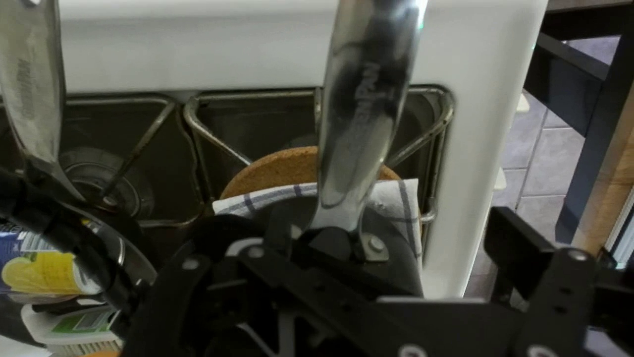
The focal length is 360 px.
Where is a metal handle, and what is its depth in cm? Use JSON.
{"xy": [377, 24], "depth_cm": 10.8}
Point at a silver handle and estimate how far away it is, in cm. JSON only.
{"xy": [31, 66], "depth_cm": 15.9}
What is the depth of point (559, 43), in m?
0.685
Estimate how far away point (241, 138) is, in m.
0.326
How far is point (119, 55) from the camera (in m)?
0.269
